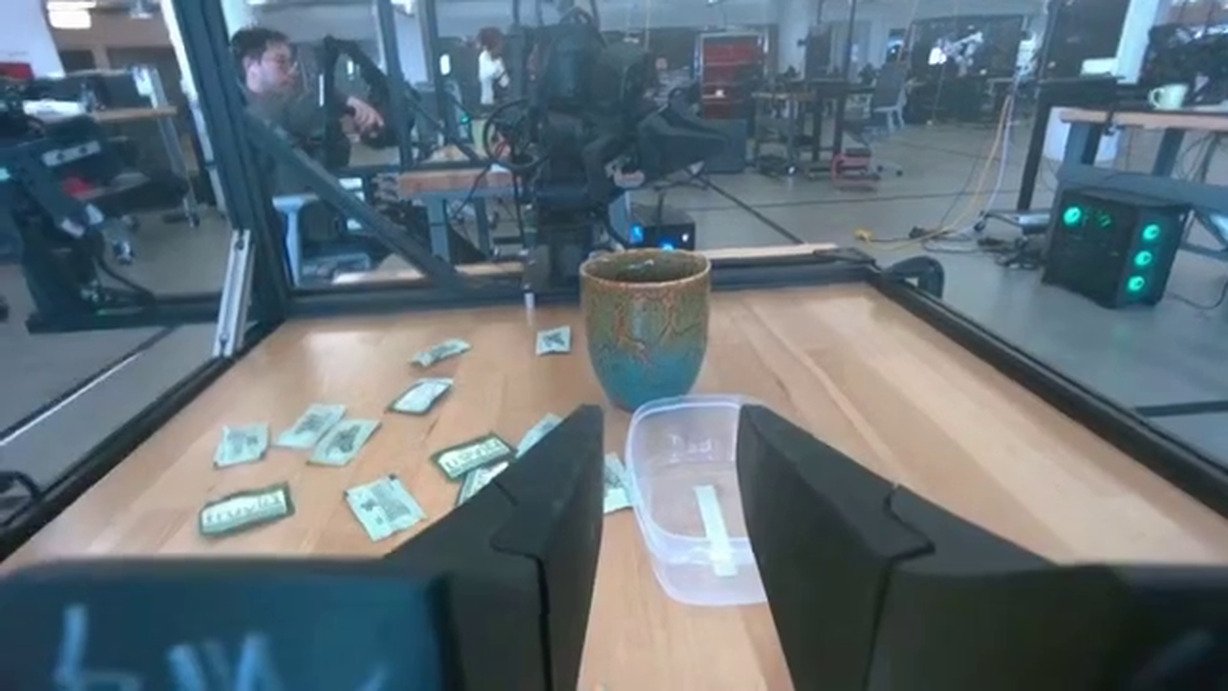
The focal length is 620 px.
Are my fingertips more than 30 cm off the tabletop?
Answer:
no
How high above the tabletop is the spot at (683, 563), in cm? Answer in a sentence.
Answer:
Its height is 3.8 cm.
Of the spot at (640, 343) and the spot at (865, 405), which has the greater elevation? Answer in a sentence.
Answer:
It's the spot at (640, 343).
